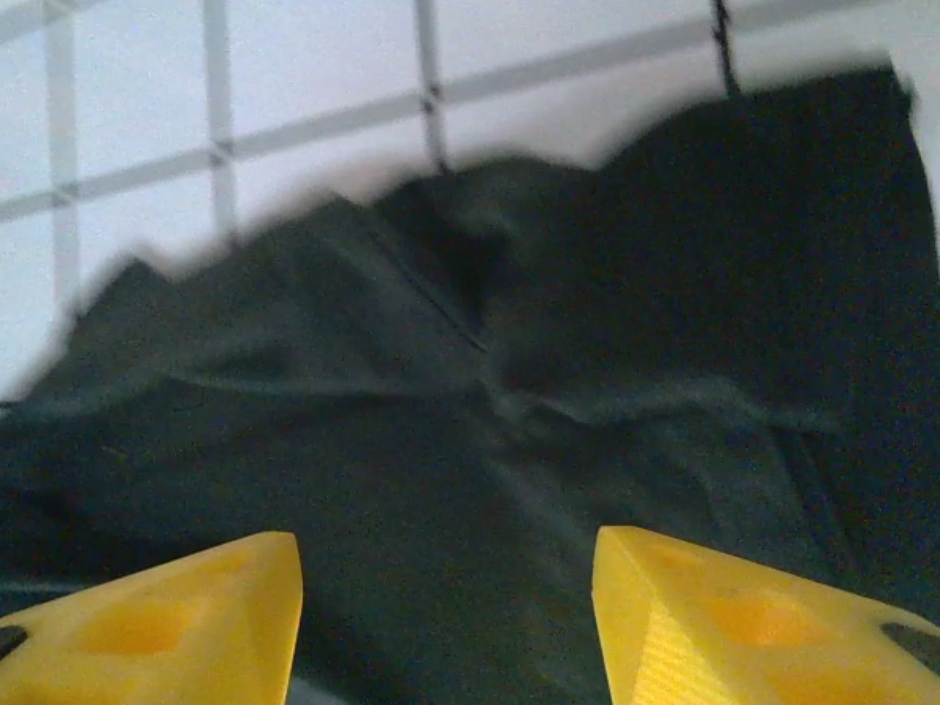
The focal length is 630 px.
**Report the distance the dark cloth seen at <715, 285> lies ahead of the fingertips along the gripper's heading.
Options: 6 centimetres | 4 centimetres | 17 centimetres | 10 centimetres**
10 centimetres

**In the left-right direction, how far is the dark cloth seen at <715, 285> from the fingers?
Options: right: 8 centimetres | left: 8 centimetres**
right: 8 centimetres

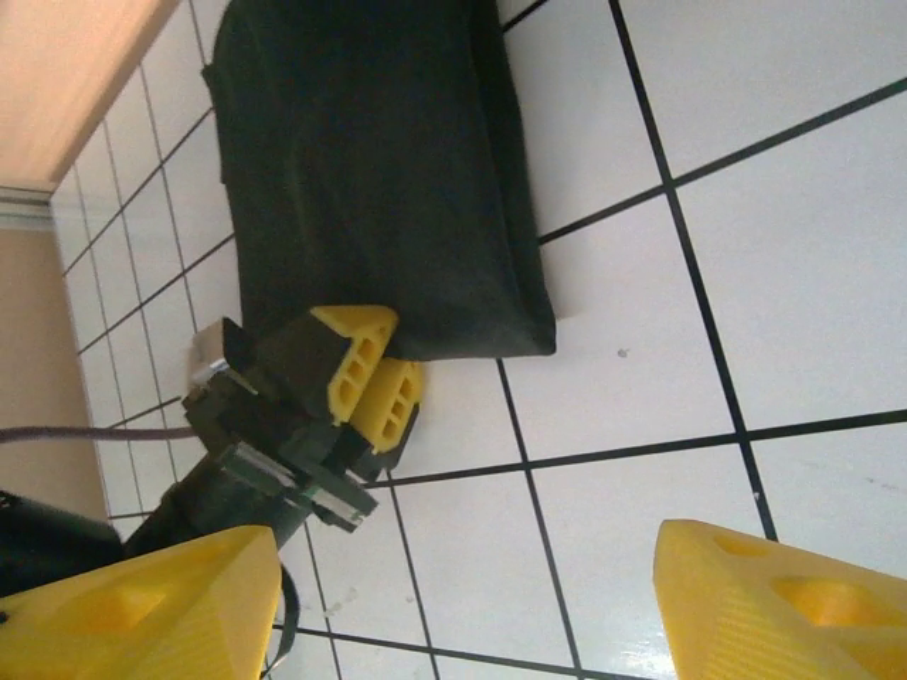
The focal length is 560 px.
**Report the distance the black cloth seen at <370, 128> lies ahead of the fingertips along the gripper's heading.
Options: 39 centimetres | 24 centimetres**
24 centimetres

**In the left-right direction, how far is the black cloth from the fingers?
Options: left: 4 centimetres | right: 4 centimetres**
left: 4 centimetres

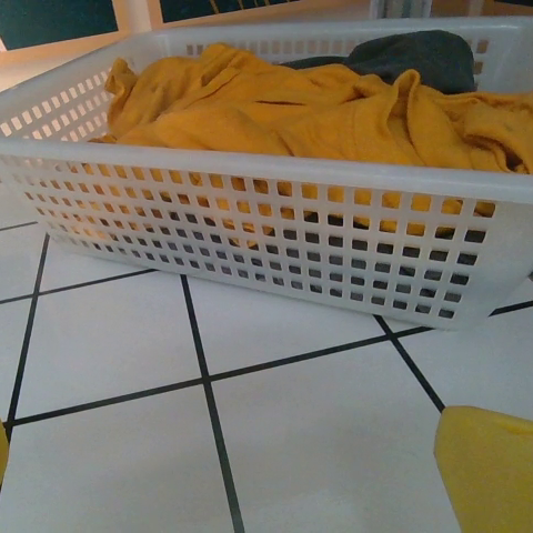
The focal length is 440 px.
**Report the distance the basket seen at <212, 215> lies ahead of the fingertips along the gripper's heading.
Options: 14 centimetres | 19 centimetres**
14 centimetres

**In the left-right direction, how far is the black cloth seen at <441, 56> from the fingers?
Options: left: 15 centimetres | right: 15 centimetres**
right: 15 centimetres

